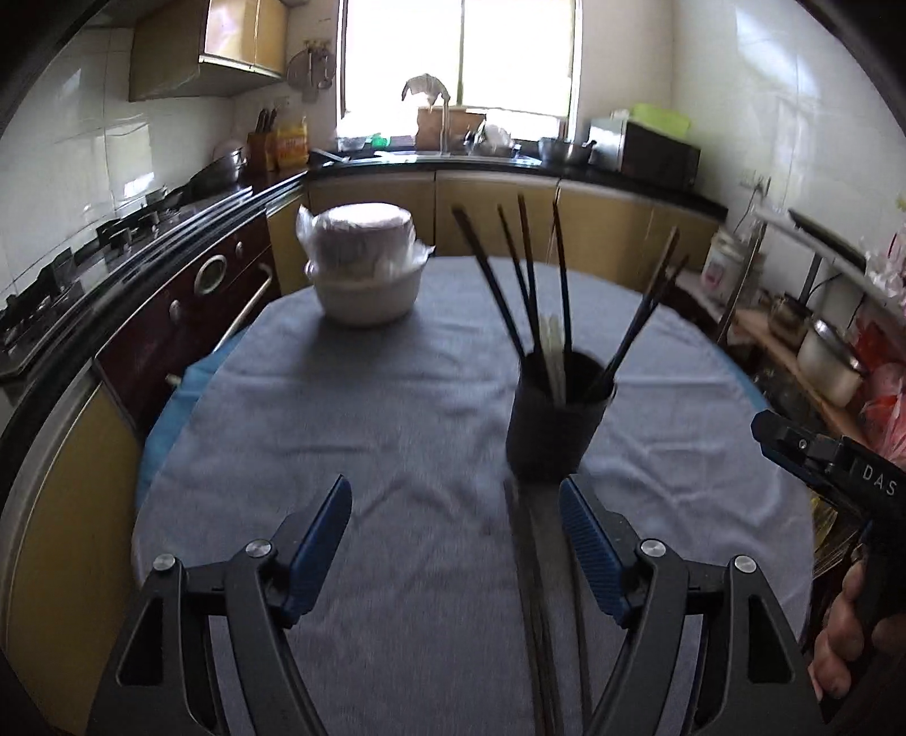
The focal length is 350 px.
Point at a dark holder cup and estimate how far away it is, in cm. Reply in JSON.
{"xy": [548, 438], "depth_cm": 26.4}
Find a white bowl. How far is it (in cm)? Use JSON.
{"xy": [369, 302], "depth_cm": 44.1}
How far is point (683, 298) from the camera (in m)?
1.087
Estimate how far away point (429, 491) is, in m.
0.296
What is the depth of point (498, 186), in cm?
101.3
